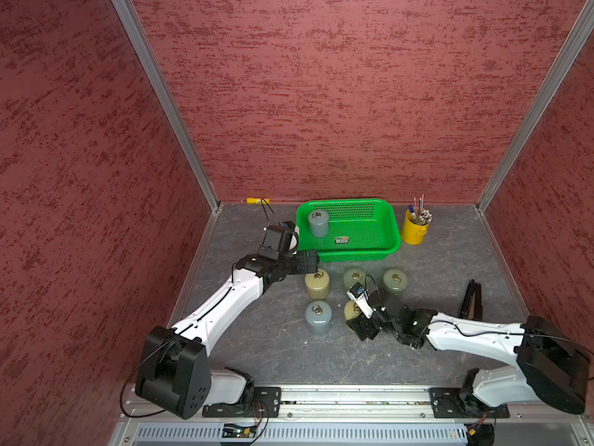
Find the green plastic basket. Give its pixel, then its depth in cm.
(360, 229), 114.4 cm
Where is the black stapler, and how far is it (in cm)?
(472, 309), 91.5 cm
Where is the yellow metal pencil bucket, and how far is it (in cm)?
(413, 233), 104.8 cm
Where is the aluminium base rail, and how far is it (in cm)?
(334, 415), 74.6 cm
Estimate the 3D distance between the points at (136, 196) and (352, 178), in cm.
74.2
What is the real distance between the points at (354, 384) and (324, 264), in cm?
41.1
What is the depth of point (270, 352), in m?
0.840
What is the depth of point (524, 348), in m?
0.448
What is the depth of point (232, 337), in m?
0.872
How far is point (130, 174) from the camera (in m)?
0.764
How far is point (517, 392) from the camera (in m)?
0.536
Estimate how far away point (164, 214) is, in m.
0.915
